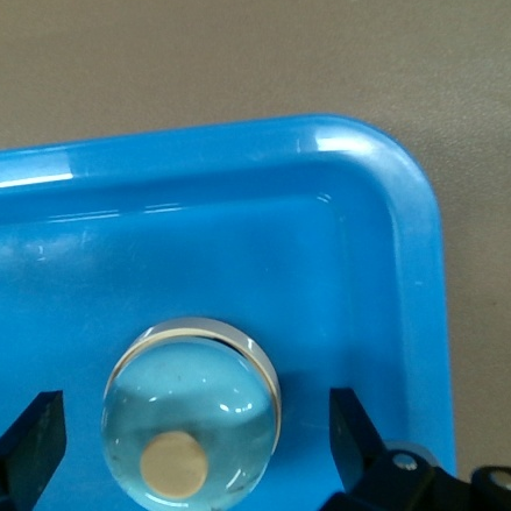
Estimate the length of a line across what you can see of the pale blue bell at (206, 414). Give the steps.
Real span ≈ 5.9 cm
Opposite edges: (103, 414), (281, 414)
Apparent span = 281 - 103 = 178 px
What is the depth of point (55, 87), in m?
0.169
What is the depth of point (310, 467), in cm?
17.2
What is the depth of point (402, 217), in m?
0.131
